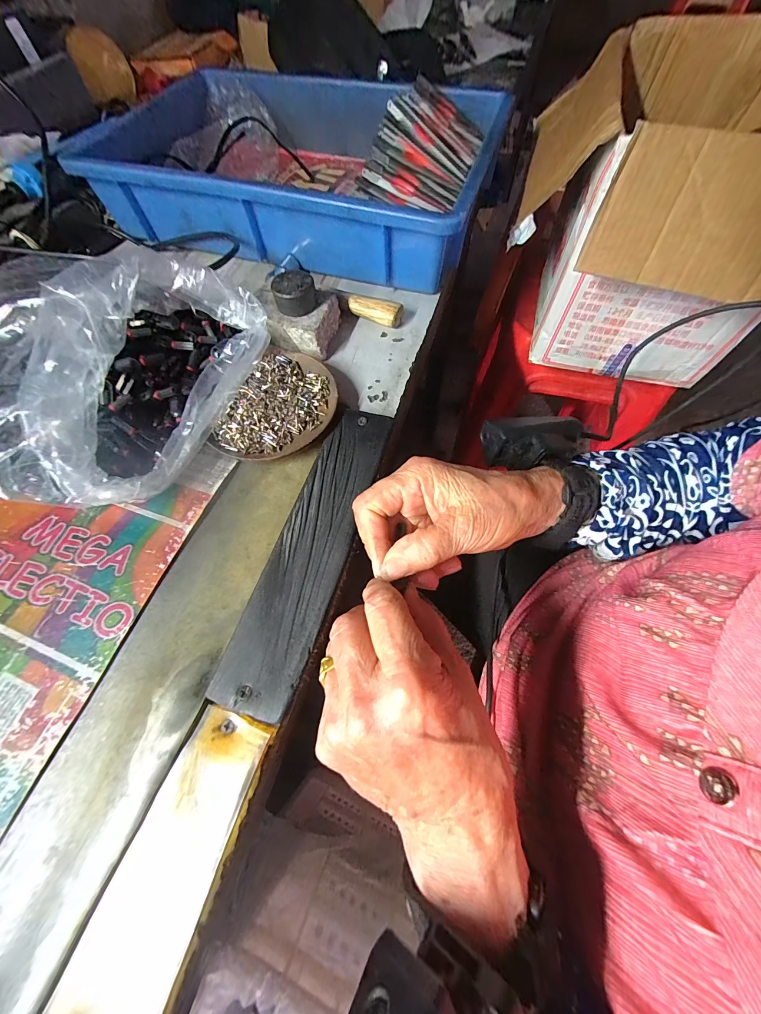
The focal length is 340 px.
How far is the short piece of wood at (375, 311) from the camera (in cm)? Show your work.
Edges: (347, 302), (402, 317)
Real size ≈ 5.7 cm
Apparent size = sqrt((402 - 347)^2 + (317 - 302)^2) = 57 px
Distance = focal length * real size / apparent size = 340 * 5.7 / 57 = 34.0 cm
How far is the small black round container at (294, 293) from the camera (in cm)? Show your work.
Edges: (294, 268), (294, 318)
Real size ≈ 4.5 cm
Apparent size = 318 - 268 = 50 px
Distance = focal length * real size / apparent size = 340 * 4.5 / 50 = 30.6 cm
